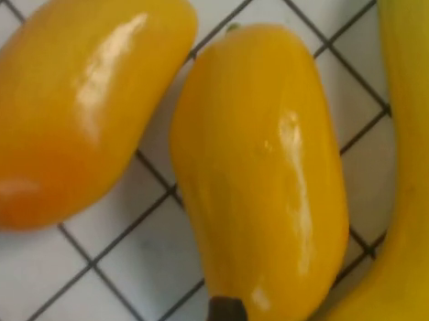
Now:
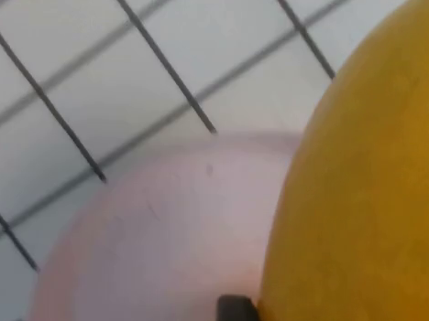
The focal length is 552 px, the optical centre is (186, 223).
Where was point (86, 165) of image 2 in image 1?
out of view
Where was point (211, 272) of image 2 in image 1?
out of view
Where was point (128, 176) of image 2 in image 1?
out of view
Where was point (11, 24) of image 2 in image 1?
out of view
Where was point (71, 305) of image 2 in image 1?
out of view
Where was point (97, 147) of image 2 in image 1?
out of view
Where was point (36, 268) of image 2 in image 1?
out of view
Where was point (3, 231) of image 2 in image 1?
out of view
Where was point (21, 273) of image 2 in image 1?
out of view
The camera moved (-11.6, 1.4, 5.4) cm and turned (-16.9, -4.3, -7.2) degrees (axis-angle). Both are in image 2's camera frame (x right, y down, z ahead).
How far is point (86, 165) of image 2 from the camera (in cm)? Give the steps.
Same point in image 1: out of view, so can't triangulate
Estimated depth ≈ 22.6 cm
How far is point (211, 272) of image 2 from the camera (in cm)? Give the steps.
Same point in image 1: out of view, so can't triangulate
Estimated depth ≈ 22.5 cm
